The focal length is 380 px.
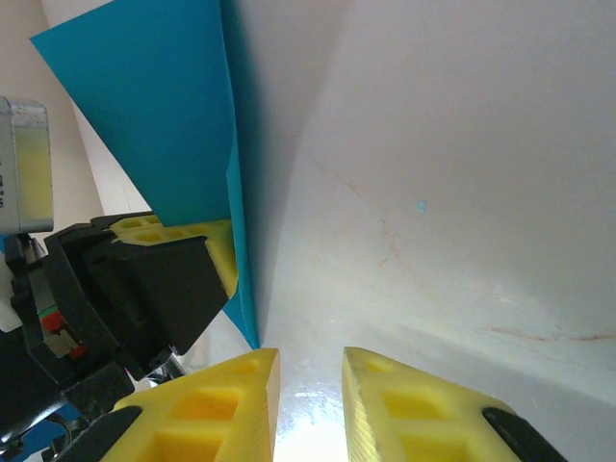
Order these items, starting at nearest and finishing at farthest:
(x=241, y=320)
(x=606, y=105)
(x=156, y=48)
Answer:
(x=606, y=105) → (x=156, y=48) → (x=241, y=320)

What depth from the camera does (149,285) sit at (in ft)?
0.512

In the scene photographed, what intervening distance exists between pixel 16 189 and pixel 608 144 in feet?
0.546

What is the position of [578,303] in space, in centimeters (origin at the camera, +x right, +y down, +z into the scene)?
(6.2, 1.6, 8.5)

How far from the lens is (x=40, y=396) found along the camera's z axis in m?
0.140

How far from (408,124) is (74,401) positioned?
142 millimetres

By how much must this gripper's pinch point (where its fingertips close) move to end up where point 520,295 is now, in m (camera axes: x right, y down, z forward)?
(0.053, -0.017, 0.002)

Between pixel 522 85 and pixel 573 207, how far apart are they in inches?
1.13

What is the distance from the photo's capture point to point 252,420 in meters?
0.061

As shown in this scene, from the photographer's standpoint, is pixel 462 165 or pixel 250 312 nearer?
pixel 462 165

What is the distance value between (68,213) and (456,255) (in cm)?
65.6

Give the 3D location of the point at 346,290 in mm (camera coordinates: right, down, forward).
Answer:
(16, 24, 153)

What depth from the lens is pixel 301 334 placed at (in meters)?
0.194

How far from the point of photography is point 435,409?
7.0 cm

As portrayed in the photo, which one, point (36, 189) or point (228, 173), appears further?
point (228, 173)

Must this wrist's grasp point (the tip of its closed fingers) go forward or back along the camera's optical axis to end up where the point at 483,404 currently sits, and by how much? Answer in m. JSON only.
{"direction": "back", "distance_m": 0.030}

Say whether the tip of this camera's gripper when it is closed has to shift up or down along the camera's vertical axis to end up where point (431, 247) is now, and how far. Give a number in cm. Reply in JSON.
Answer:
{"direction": "up", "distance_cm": 2.9}

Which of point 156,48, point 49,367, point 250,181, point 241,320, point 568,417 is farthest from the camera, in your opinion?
point 241,320

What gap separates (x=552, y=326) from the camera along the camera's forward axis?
0.299 ft

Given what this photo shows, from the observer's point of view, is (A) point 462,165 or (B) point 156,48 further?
(B) point 156,48

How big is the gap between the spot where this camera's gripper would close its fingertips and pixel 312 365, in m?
0.107

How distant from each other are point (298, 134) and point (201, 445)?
0.380 feet

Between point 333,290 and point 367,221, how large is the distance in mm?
41

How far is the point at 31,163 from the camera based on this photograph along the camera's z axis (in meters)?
0.129

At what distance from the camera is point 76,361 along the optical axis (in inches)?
5.11

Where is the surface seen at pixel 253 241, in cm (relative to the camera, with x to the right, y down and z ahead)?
(-2.9, 0.5, 20.7)

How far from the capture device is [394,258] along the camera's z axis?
0.127 m
